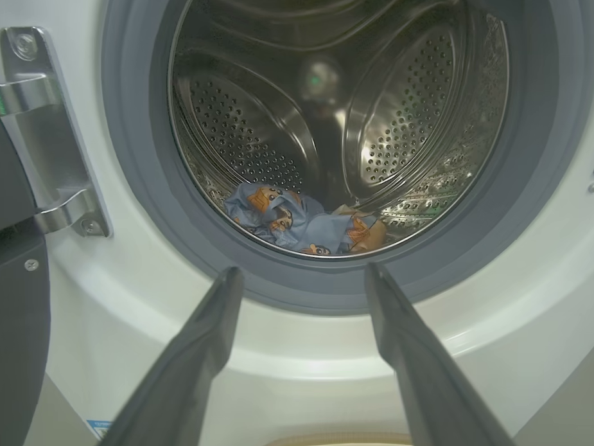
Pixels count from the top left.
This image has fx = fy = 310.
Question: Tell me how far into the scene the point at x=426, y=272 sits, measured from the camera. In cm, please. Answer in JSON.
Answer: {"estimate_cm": 29.8}

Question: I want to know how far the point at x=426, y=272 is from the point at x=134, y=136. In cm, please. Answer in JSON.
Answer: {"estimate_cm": 26.8}

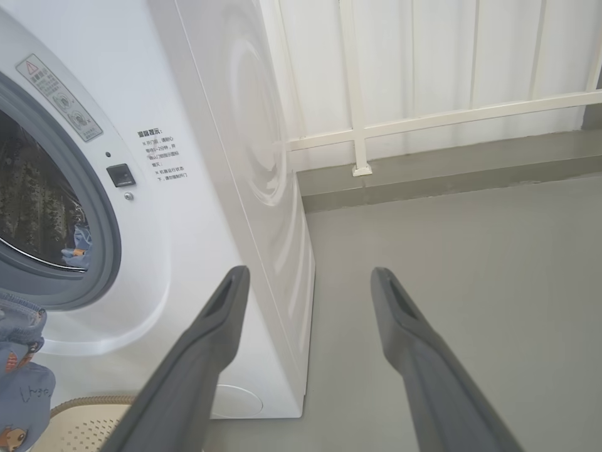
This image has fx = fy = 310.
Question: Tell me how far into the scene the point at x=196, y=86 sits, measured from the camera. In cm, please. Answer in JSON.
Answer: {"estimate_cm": 27.2}

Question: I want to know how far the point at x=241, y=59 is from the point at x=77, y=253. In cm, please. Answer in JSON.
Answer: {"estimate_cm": 37.6}

